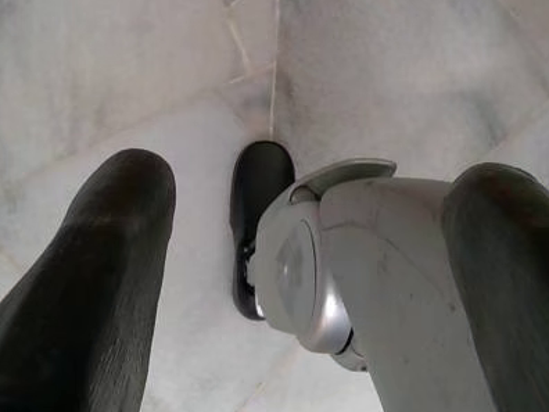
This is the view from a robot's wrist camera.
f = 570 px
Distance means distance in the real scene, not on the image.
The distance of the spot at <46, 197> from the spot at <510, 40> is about 558 mm.
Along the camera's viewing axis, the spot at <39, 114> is 614 mm out.
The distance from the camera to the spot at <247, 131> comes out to 633 mm.
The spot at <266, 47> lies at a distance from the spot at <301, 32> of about 43 mm.
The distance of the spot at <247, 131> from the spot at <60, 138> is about 205 mm.
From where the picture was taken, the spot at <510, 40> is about 654 mm away.
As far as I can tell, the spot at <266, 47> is 627 mm from the camera.
